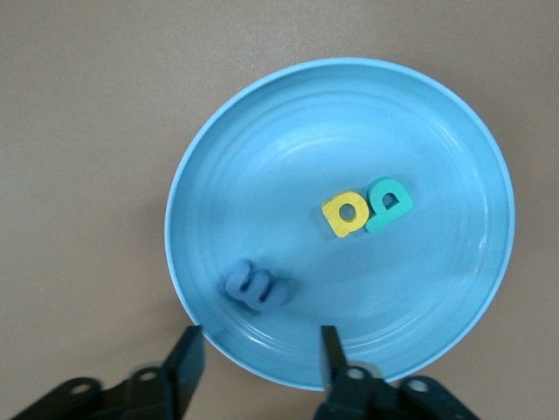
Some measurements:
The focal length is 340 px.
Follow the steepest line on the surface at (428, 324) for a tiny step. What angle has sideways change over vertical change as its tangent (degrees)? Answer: 57
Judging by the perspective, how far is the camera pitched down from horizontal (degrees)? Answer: 76
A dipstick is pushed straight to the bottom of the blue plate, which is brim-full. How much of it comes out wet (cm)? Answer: 2.1
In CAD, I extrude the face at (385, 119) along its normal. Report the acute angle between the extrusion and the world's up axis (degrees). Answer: 19
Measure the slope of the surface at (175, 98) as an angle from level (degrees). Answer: 0
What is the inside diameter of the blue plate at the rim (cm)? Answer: 18.8
